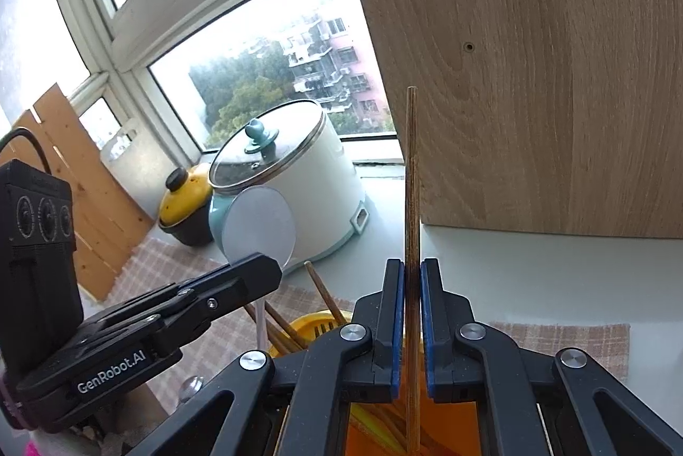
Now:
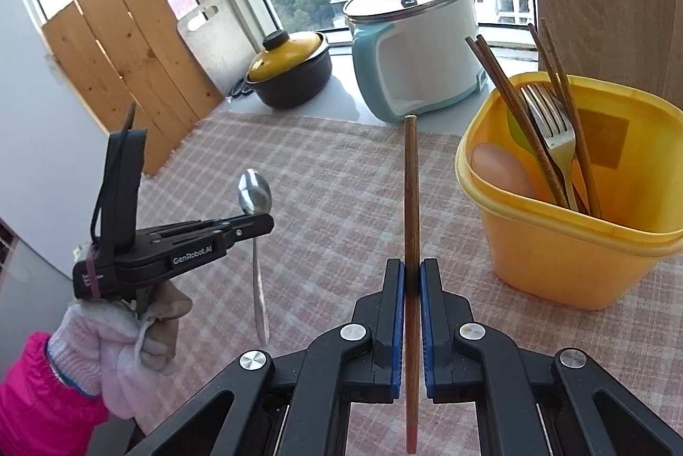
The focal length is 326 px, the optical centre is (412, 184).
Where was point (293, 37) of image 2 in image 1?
[193, 174]
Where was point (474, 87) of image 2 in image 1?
[351, 231]
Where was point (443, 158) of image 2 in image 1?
hidden
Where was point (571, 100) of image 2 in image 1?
hidden
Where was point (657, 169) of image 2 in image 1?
hidden
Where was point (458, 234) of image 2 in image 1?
hidden
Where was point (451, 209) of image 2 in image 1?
hidden
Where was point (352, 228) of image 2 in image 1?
hidden
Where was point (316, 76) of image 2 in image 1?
hidden
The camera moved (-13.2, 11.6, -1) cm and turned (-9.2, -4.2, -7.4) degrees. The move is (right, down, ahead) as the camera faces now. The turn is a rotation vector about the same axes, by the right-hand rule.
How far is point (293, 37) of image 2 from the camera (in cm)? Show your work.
Same point in image 1: (193, 174)
Lens distortion: too large to triangulate
Depth ≈ 50.7 cm
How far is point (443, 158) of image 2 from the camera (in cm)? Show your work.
Same point in image 1: hidden, so can't triangulate
Depth ≈ 36.5 cm
